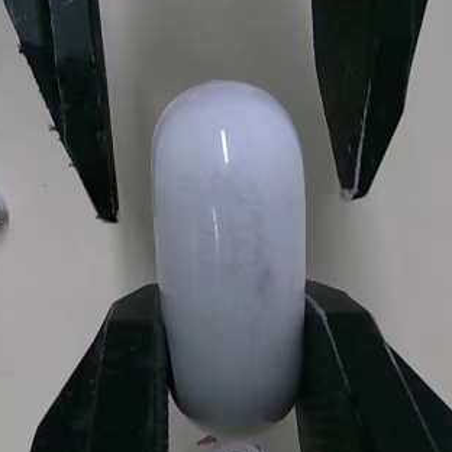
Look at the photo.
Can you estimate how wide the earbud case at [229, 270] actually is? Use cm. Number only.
2.1
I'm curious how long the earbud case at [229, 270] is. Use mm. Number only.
52
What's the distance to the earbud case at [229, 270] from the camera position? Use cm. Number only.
7.5
